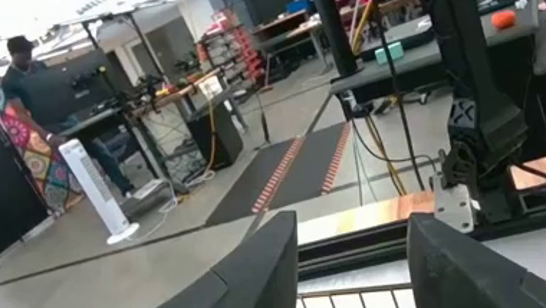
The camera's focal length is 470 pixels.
How far into the scene is the spot at pixel 151,282, counting from the camera? 9.6 feet
From the spot at pixel 206,17, how far is the spot at pixel 209,120? 5.4 feet
what is distance of the spot at pixel 204,223 to the camera 11.2 feet
Distance between the spot at pixel 326,144 and the spot at pixel 204,223 please 3.8 feet
The spot at pixel 206,17 closer than 10 feet to the lens? Write 1 for yes and 0 for no. 0
what depth is the spot at pixel 230,15 at 17.4 feet
So how far away from us is the spot at pixel 368,210 in this picture? 2.4 feet
